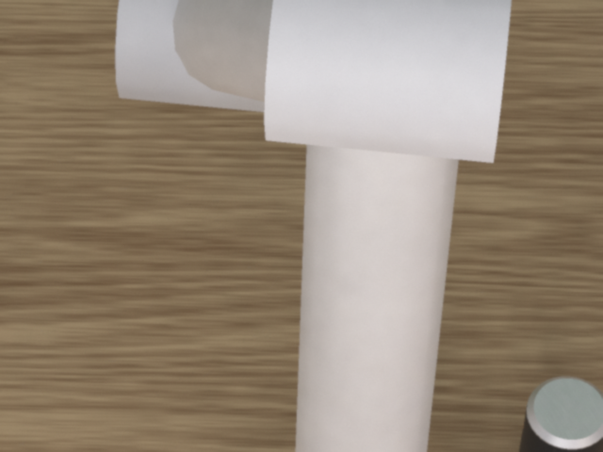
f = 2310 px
depth of the spot at column 422, row 370
1.17m.
depth of the spot at column 486, row 31
0.99m.
depth of the spot at column 189, row 75
1.27m.
depth of the spot at column 289, row 264
1.67m.
